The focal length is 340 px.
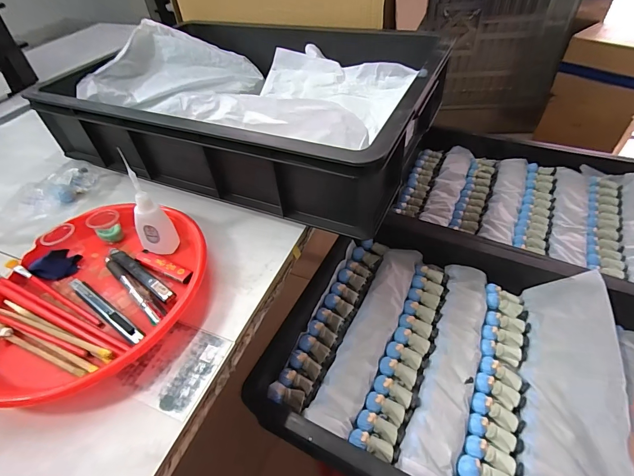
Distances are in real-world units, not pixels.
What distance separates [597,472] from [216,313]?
467 millimetres

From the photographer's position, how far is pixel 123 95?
24.70 inches

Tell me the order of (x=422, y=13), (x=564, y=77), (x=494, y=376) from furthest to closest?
(x=564, y=77) > (x=422, y=13) > (x=494, y=376)

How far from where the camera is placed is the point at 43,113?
1.832 feet

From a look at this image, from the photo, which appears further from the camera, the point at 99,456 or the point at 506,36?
the point at 506,36

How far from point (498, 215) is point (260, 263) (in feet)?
1.871

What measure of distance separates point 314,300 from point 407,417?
0.213 m

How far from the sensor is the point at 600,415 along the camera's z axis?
417 millimetres

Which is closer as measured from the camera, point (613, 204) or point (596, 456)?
point (596, 456)

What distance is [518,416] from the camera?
45.0cm

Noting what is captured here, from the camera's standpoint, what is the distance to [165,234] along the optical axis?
0.421m

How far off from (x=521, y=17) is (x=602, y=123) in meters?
0.580

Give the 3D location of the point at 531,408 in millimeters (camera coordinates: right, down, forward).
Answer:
(278, 220, 447)

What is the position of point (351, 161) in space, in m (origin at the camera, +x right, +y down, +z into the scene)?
(0.035, -0.077, 0.348)

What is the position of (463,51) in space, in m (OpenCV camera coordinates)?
(0.714, -0.907, 1.678)

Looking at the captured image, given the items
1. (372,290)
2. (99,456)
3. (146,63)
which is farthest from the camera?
(146,63)

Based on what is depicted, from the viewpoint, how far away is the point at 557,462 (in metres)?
0.403

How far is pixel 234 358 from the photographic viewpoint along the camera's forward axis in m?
0.347

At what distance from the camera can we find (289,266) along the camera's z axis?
42.6 cm

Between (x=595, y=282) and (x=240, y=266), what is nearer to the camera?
(x=240, y=266)

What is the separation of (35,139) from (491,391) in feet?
3.093

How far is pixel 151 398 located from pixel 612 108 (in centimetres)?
189.0

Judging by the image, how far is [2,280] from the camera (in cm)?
39.9
